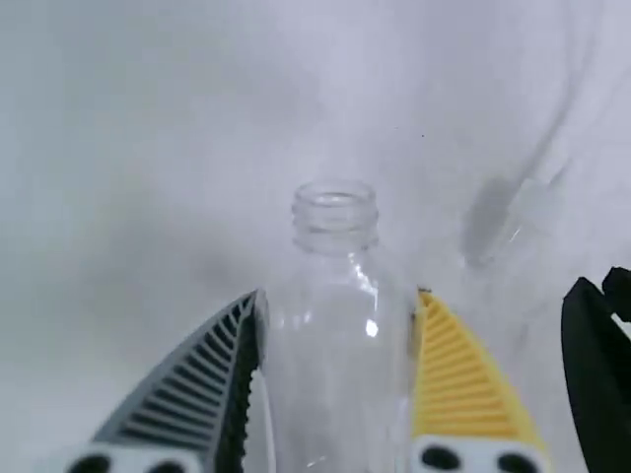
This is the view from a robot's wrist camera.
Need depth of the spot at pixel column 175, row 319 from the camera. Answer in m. 0.227 metres
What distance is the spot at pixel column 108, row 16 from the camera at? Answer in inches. 8.3 inches
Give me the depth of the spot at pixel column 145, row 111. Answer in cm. 21.4 centimetres
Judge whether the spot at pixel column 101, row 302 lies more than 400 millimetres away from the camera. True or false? False
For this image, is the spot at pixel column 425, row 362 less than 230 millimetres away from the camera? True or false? True
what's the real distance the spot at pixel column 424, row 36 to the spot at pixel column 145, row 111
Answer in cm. 13.5 centimetres
